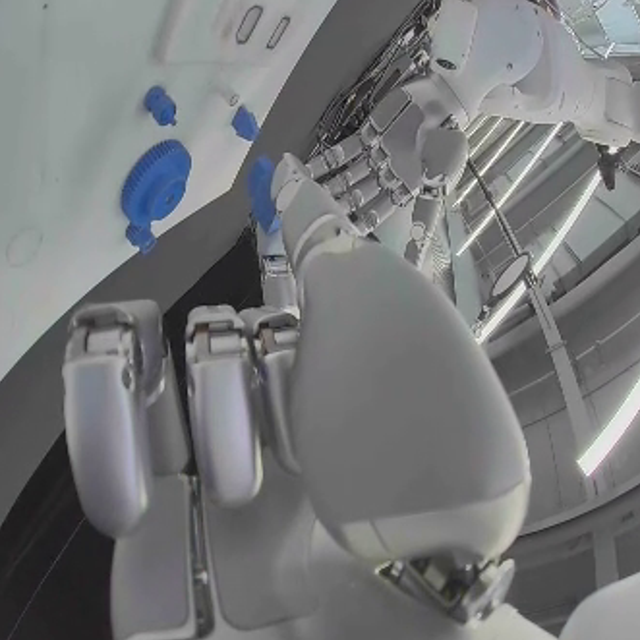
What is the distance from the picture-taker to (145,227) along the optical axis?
7.14 inches

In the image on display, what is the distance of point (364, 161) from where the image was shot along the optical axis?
0.772ft

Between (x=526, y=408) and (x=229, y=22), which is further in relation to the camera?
(x=526, y=408)

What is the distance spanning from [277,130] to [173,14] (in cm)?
27.5

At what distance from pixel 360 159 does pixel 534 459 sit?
121.96 inches

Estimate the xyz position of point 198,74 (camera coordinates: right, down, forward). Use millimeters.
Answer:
(-82, -124, 127)

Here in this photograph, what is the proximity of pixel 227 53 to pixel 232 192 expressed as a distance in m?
0.25

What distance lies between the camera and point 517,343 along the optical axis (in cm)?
276.9

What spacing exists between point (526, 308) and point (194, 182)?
384.9cm

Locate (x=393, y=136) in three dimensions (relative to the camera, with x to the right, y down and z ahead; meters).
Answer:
(0.069, -0.138, 0.214)

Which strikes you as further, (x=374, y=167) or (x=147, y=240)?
(x=374, y=167)

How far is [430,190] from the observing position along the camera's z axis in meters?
0.19

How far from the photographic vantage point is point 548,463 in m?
1.88

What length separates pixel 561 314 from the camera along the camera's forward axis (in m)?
2.25

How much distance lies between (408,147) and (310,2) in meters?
0.14

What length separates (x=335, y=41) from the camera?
0.24m

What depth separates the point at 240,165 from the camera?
0.30 m

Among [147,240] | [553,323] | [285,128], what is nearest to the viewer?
[147,240]

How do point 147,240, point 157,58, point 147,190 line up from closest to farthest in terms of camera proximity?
point 157,58, point 147,190, point 147,240

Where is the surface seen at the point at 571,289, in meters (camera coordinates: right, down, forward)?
(3.137, -0.200, 2.314)

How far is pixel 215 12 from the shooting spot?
9.0cm

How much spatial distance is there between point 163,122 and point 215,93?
0.06 m
